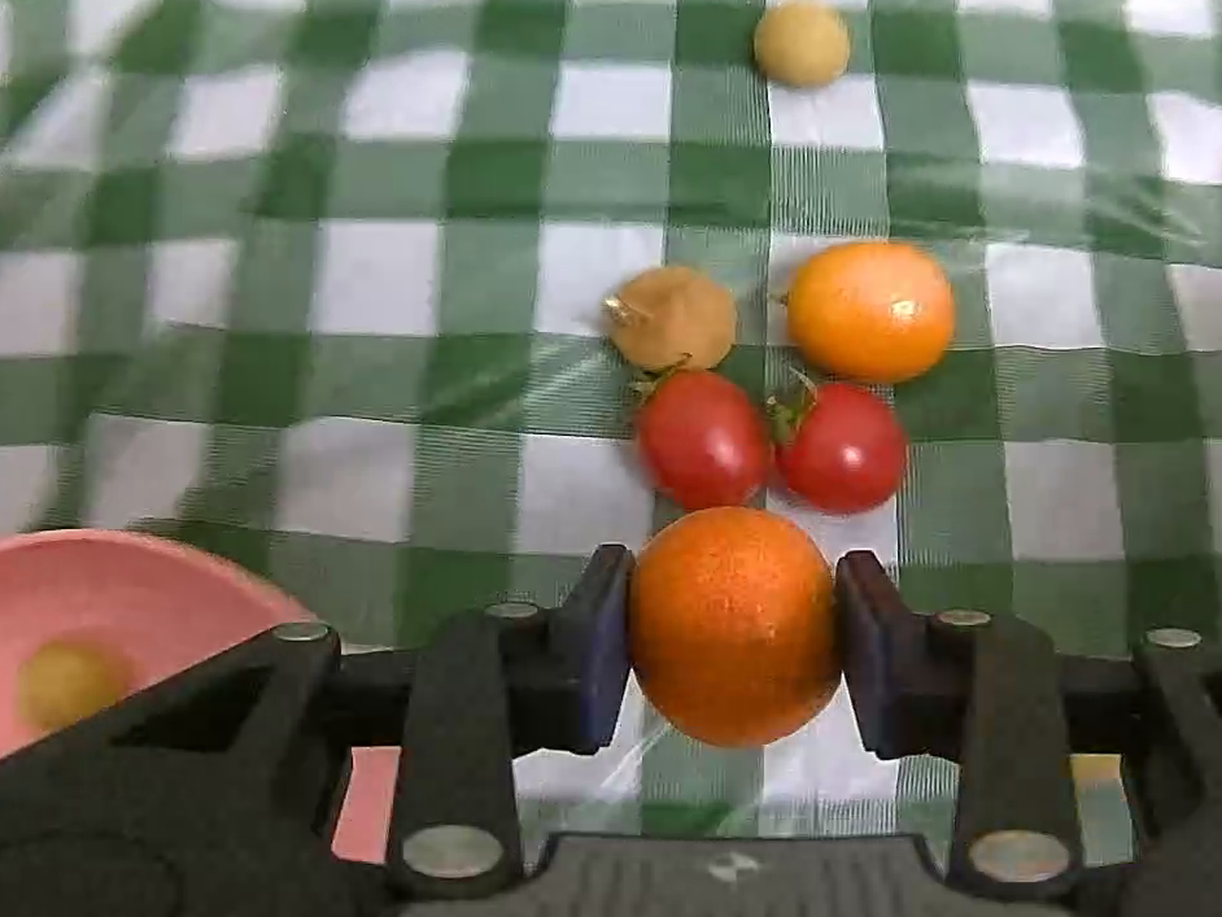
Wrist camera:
| required jaw opening for the brown fruit at (673,315) | 3.3 cm |
| farther object (the rough orange at (736,627) | the yellow ball at (801,43)) | The yellow ball |
| camera-to-brown fruit at (673,315) distance | 23.0 cm |
| 3D dist the brown fruit at (673,315) to the rough orange at (736,627) | 11.7 cm |
